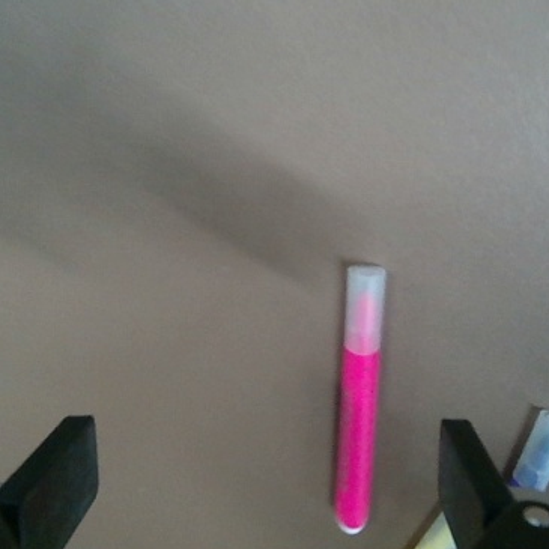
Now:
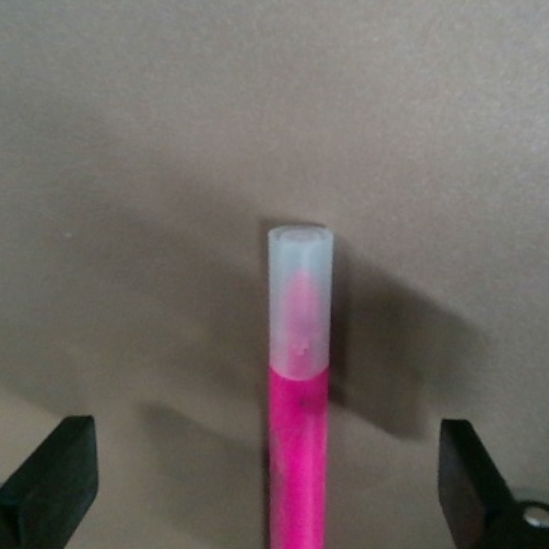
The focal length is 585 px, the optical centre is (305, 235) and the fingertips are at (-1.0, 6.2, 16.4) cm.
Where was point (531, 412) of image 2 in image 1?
[502, 379]
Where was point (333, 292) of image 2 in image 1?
[384, 307]
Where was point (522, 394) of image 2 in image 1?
[498, 367]
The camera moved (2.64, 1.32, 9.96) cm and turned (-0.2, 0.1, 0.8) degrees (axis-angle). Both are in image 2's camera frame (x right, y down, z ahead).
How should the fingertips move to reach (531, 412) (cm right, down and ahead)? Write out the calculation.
Same point in image 1: (502, 379)
Lens distortion: small
Corrected for the turn = (502, 379) rotated by (0.2, -0.1, -0.8) degrees = (503, 374)
Disparity in y = 374 - 412 = -38 px
Pixels from centre = 374 - 235 = 139 px
Depth = (focal length × move down - pixels from centre × move ahead) / disparity = (585 × 1.32 - 139 × 9.96) / (-38) = (772.2 - 1384.44) / (-38) = -612.24 / (-38) = 16.1 cm
Right of the camera = (x - centre x) × depth / focal length = (531 - 305) × 16.1 / 585 = 6.2 cm
Down from the camera = (y - centre y) × depth / focal length = (412 - 235) × 16.1 / 585 = 4.9 cm
From the fingertips = (right, down, depth) - fingertips = (6.2, 4.9, 16.1) - (-1.0, 6.2, 16.4) = (7.2, -1.3, -0.3) cm
Between the fingers? no
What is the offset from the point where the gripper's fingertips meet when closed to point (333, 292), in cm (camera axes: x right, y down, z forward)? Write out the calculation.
Same point in image 1: (384, 307)
Lens distortion: small
Corrected for the turn = (384, 307) rotated by (0.2, -0.1, -0.8) degrees = (384, 304)
Disparity in x = 384 - 333 = 51 px
Pixels from centre = 384 - 305 = 79 px
Depth = (focal length × move right - pixels from centre × move ahead) / disparity = (585 × 2.64 - 79 × 9.96) / 51 = (1544.4 - 786.84) / 51 = 757.56 / 51 = 14.9 cm
Right of the camera = (x - centre x) × depth / focal length = (333 - 305) × 14.9 / 585 = 0.7 cm
Down from the camera = (y - centre y) × depth / focal length = (292 - 235) × 14.9 / 585 = 1.5 cm
From the fingertips = (right, down, depth) - fingertips = (0.7, 1.5, 14.9) - (-1.0, 6.2, 16.4) = (1.7, -4.7, -1.5) cm
Between the fingers? no
